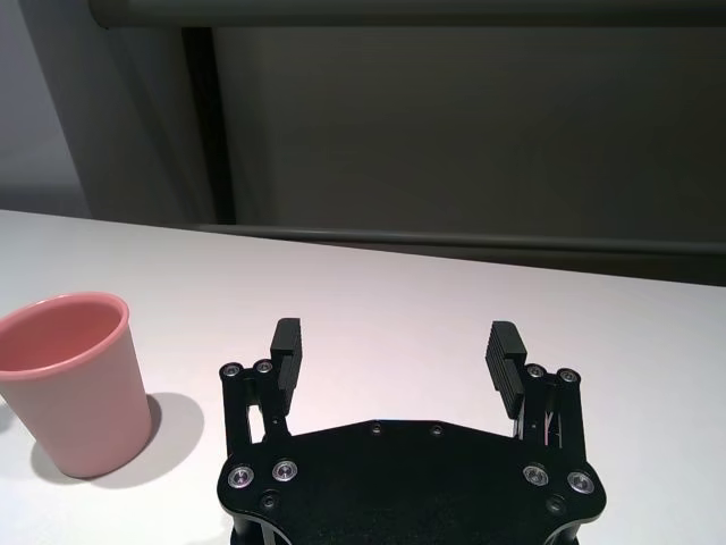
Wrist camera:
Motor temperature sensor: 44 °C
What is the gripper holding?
Nothing, it's empty
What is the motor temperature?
44 °C
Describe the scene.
A black two-fingered gripper reaches in over a pale, mostly bare surface with its fingers apart. A tapered container stands at the left edge, casting a shadow. Behind the surface is a dark grey backdrop with horizontal bars.
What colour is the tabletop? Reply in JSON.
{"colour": "white"}
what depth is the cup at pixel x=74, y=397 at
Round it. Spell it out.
twenty-one centimetres
